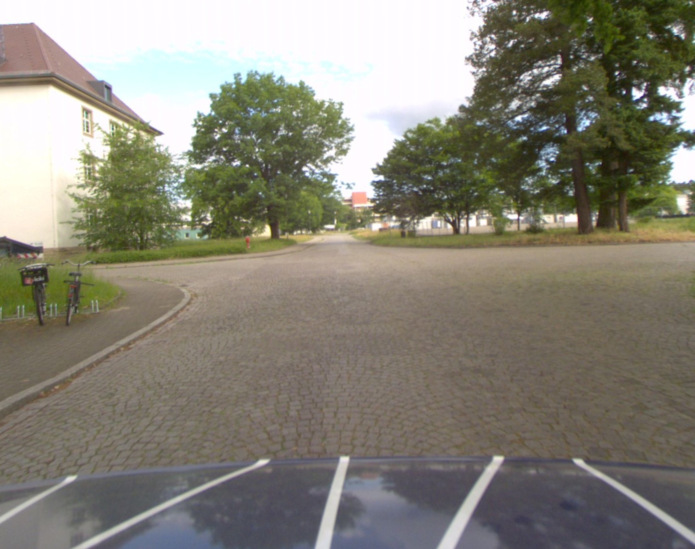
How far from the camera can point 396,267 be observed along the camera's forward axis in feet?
56.7

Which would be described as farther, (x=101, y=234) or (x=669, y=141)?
(x=101, y=234)

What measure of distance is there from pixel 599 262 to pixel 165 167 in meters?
25.0

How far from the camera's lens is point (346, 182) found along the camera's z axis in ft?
166

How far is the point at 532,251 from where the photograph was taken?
902 inches

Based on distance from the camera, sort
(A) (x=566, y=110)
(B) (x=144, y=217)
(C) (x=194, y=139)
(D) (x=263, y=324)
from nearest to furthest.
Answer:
1. (D) (x=263, y=324)
2. (A) (x=566, y=110)
3. (B) (x=144, y=217)
4. (C) (x=194, y=139)

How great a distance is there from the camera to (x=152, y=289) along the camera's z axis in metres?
14.3

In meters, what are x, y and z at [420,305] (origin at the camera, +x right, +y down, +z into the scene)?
(1.46, 0.59, 9.32)

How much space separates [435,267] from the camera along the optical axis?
53.6 ft

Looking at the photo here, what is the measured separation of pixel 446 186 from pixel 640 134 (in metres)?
20.5

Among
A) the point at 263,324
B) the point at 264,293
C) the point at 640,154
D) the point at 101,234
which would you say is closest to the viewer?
the point at 263,324

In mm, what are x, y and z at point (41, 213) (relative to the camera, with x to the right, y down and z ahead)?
(-19671, -3935, 28863)

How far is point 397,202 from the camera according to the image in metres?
42.7

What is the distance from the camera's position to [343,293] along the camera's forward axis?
11.4 metres

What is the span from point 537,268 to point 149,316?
11794 millimetres

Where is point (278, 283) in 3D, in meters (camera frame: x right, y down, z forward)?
(-2.11, 0.22, 13.84)

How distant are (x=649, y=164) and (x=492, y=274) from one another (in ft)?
54.3

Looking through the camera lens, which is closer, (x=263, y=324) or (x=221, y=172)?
(x=263, y=324)

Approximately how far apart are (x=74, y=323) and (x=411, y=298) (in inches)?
269

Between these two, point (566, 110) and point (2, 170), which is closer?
point (566, 110)

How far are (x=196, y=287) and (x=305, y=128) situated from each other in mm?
32164

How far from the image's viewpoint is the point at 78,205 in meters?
31.0

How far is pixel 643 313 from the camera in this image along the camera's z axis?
8128 millimetres
